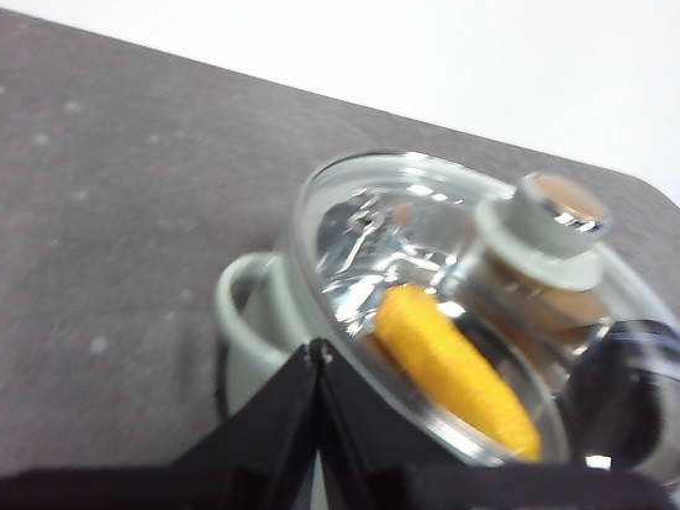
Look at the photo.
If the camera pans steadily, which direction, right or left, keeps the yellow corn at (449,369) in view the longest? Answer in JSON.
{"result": "right"}
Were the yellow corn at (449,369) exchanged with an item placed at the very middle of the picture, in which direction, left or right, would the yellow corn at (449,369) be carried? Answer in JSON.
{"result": "left"}
